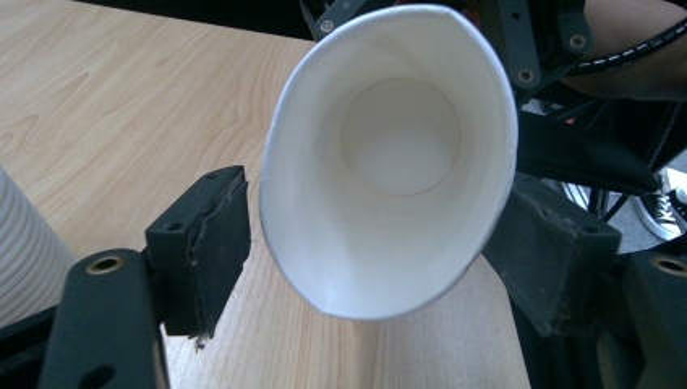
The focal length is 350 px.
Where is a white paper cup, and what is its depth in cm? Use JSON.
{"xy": [389, 164], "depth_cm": 11.8}
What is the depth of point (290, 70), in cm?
39.8
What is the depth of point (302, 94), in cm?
9.3
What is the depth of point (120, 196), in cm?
24.8
